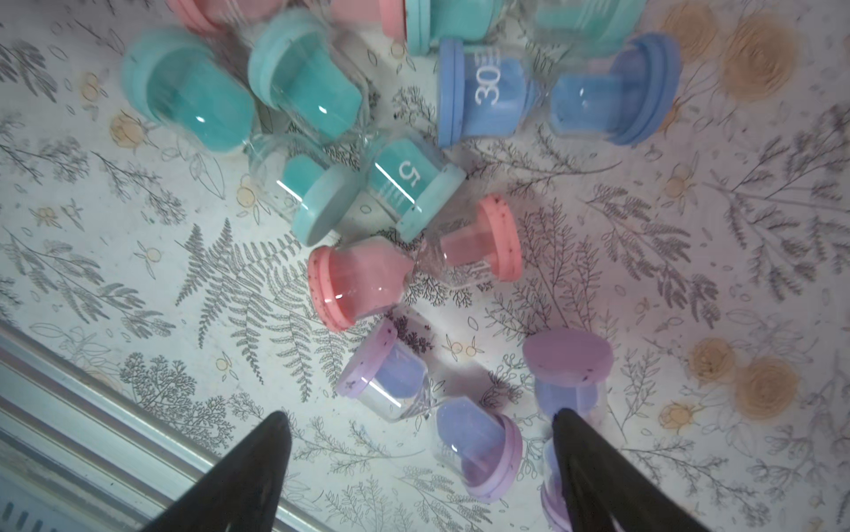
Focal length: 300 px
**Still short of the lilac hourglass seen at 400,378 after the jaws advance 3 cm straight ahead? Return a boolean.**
True

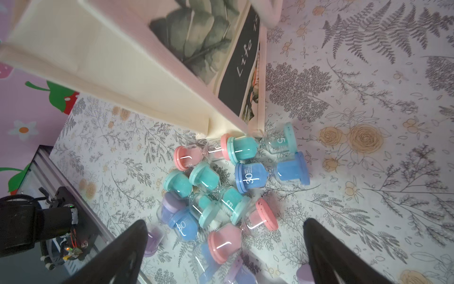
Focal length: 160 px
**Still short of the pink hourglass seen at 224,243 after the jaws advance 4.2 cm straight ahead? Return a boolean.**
True

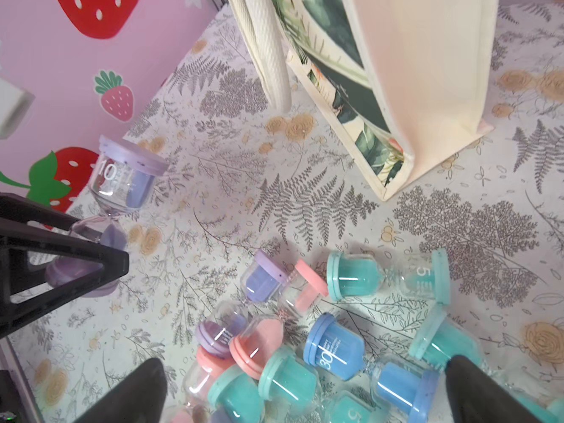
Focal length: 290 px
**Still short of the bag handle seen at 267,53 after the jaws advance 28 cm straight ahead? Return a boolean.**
False

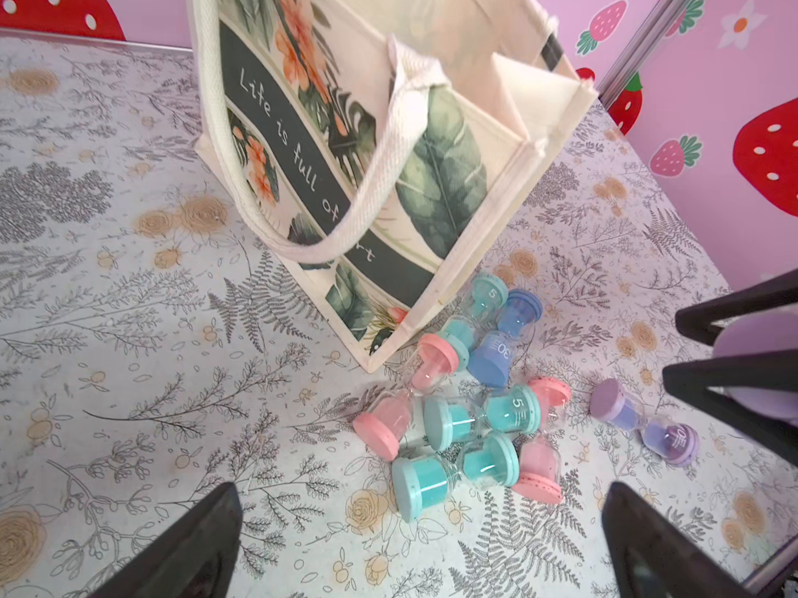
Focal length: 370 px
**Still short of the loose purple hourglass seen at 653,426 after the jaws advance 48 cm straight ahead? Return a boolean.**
False

